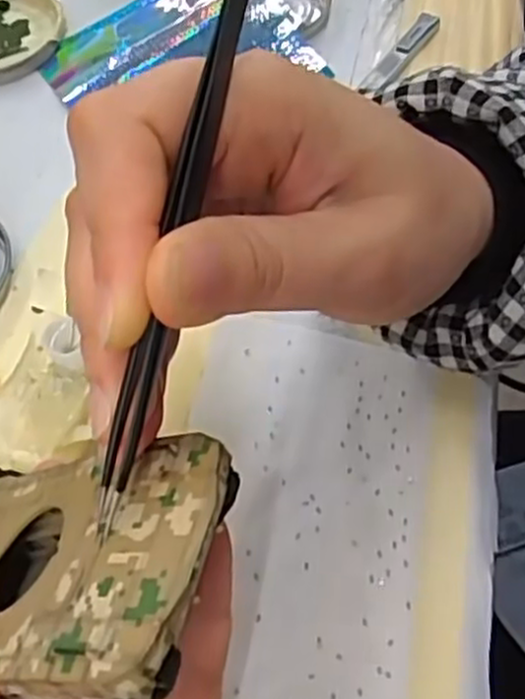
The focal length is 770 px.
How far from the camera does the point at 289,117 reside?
0.519ft

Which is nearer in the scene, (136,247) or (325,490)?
(136,247)

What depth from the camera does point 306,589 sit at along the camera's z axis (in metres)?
0.255

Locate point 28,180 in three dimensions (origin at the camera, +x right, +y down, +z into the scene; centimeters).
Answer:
(-11.0, -8.0, 35.3)

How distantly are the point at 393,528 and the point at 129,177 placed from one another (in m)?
0.167

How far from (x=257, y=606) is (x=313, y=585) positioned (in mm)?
19

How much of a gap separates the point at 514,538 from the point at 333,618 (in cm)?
22.2

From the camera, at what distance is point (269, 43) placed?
1.267 ft

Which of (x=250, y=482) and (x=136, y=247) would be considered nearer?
(x=136, y=247)

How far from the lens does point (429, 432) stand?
280 mm

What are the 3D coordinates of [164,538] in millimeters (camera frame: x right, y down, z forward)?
(-18, 34, 151)

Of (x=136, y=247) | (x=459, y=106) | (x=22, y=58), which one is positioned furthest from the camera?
(x=22, y=58)

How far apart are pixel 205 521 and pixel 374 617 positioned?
0.120 m

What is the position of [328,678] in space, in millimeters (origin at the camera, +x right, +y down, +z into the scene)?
(19, 95, 242)

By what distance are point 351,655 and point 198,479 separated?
117 millimetres

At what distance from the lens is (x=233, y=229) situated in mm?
148

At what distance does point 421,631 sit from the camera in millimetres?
247

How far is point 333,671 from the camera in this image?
243mm

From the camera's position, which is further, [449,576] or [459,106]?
[449,576]

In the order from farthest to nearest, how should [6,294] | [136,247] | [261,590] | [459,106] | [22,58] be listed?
[22,58], [6,294], [261,590], [459,106], [136,247]

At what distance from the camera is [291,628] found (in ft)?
0.816

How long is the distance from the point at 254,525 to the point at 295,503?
0.015m

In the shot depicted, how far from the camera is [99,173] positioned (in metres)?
0.140
